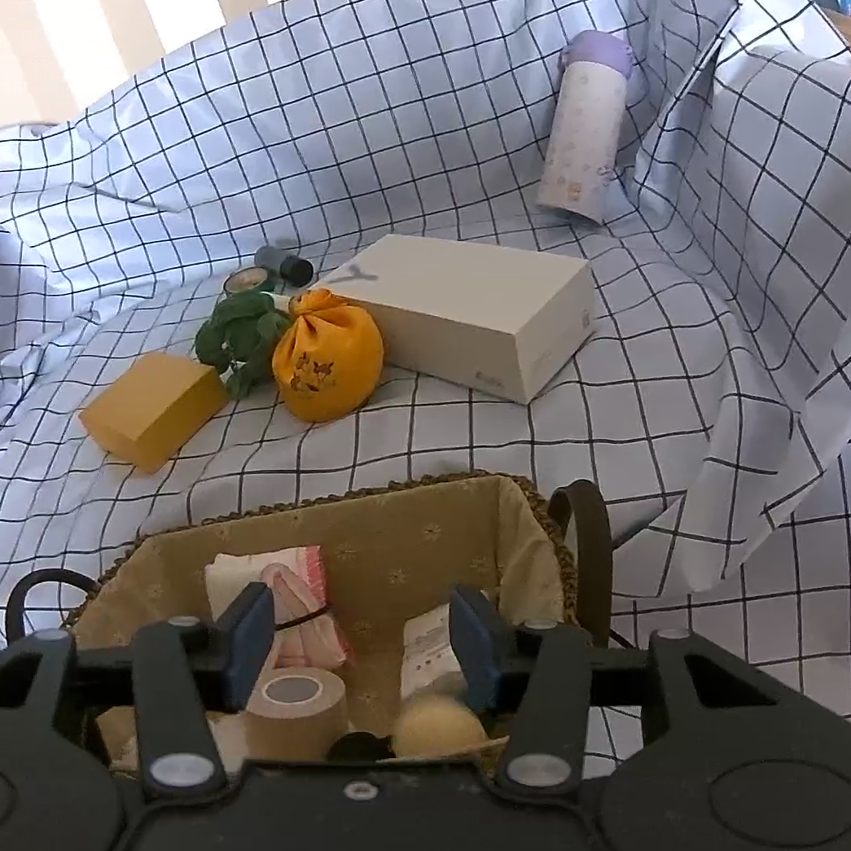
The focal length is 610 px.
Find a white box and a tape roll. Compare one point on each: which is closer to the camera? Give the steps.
White box: at (487, 317), depth ≈ 32.8 cm
Tape roll: at (297, 714), depth ≈ 24.0 cm
Comparison: 24.0 < 32.8
Answer: tape roll
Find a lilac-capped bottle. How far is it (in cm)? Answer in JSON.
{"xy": [600, 59], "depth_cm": 42.6}
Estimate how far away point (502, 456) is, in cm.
31.6
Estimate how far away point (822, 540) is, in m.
0.262
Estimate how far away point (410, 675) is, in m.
0.269
